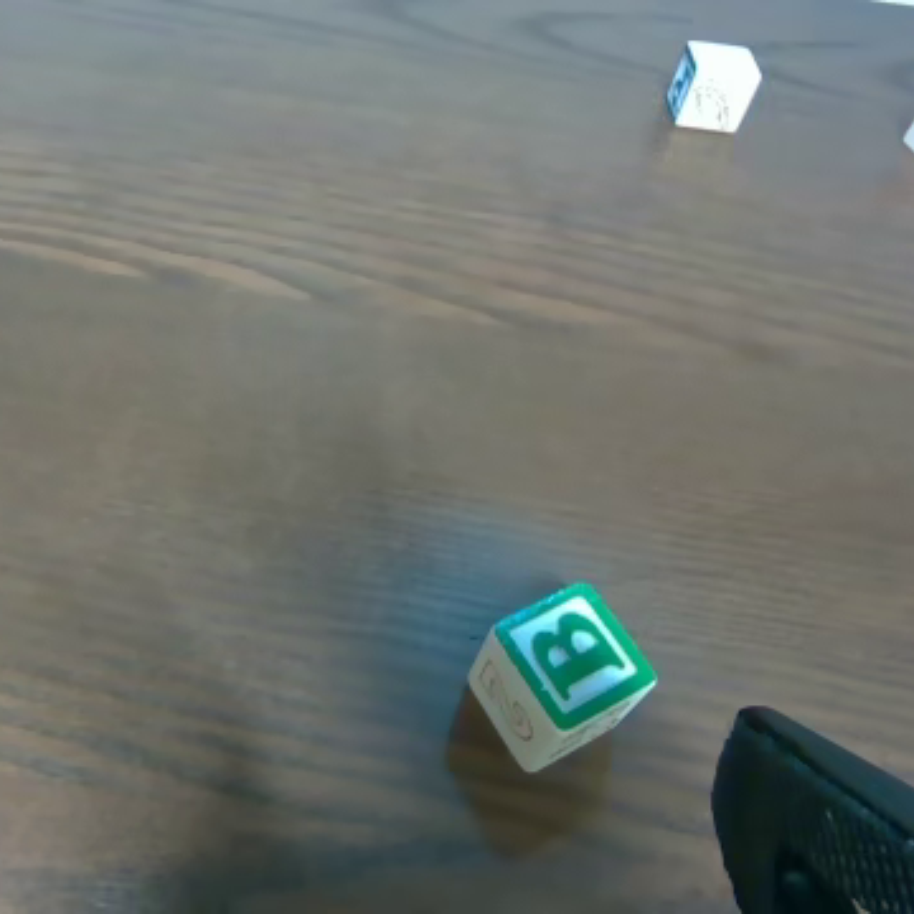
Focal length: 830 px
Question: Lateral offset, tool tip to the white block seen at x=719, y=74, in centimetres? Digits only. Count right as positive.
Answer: +18

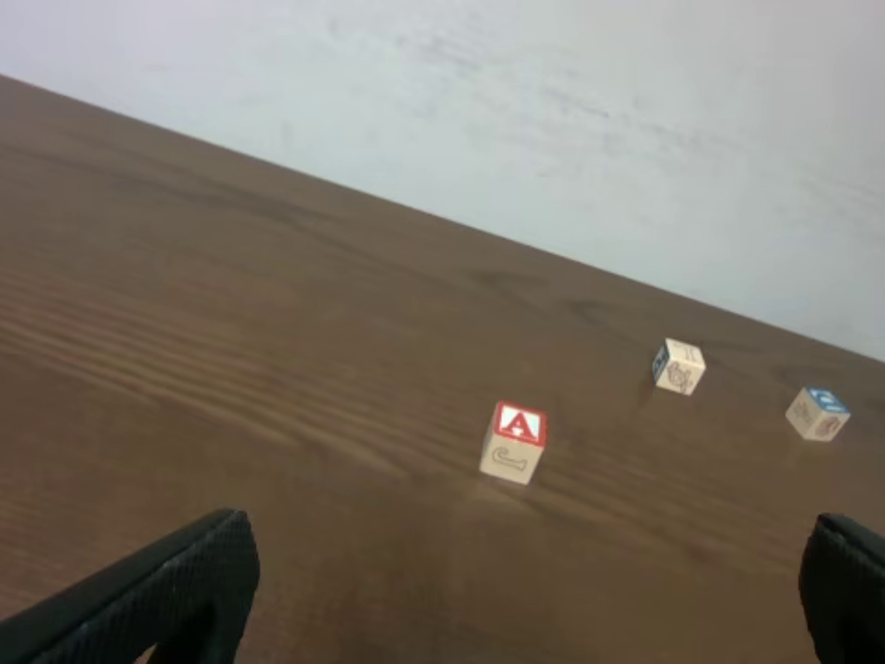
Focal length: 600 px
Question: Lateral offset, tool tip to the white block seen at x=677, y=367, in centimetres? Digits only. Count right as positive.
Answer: +12

